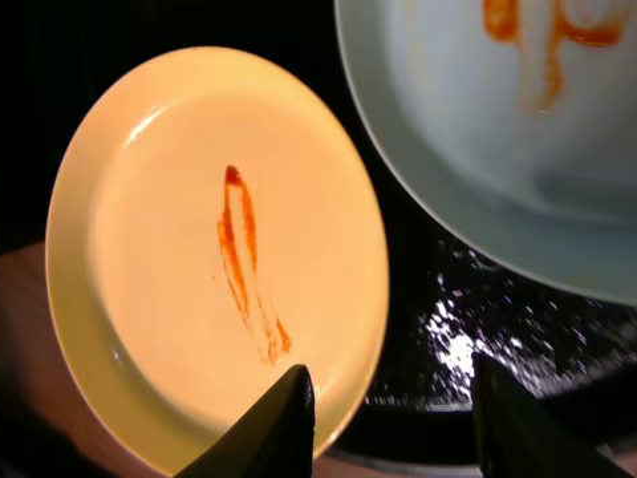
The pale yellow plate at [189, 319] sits 15.0 cm from the gripper's fingertips.
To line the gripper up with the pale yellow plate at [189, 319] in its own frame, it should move 9.5 cm left and 5.3 cm down.
